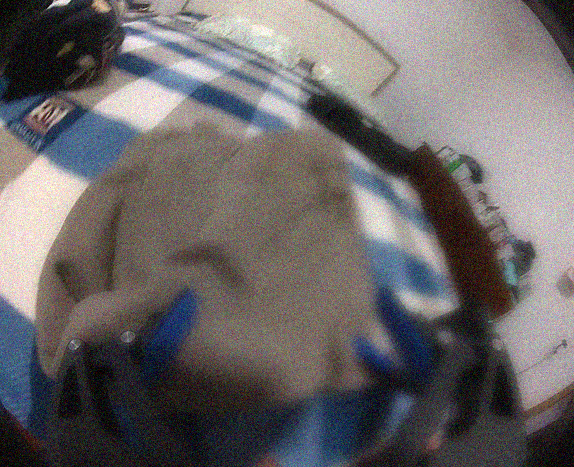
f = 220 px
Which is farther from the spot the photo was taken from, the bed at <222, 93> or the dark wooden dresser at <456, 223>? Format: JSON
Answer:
{"answer": "dark wooden dresser"}
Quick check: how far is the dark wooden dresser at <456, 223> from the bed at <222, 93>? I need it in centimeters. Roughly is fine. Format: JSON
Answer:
{"answer_cm": 127}
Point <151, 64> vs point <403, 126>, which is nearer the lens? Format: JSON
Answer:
{"answer": "point <151, 64>"}
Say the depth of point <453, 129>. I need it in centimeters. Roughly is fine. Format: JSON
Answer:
{"answer_cm": 162}
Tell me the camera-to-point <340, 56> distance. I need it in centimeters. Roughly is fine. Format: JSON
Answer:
{"answer_cm": 128}
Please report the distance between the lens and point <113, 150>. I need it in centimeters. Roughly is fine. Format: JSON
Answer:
{"answer_cm": 22}
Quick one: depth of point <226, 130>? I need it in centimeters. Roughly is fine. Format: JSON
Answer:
{"answer_cm": 39}
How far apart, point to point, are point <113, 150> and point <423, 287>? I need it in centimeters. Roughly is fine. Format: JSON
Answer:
{"answer_cm": 70}
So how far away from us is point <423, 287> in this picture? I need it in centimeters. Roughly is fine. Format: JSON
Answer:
{"answer_cm": 48}
